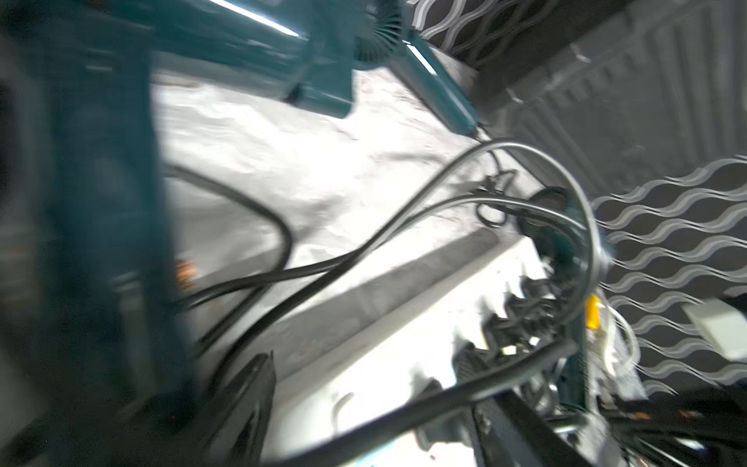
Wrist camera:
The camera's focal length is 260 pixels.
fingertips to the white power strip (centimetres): left by 0, down by 4, forward by 2
